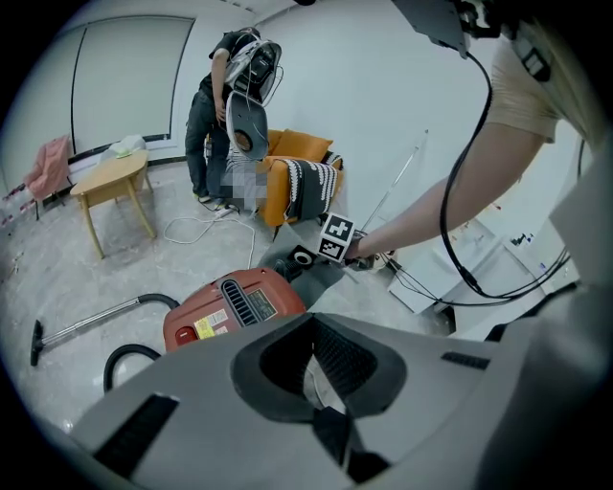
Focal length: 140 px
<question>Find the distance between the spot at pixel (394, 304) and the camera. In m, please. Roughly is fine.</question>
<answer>0.89 m.</answer>
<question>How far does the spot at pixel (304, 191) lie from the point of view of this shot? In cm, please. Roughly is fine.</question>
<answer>82 cm.</answer>
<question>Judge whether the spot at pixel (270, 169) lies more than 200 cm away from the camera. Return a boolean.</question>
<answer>False</answer>
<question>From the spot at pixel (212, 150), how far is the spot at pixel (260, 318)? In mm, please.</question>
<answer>1276 mm.</answer>
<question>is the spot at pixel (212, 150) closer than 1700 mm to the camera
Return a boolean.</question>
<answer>True</answer>
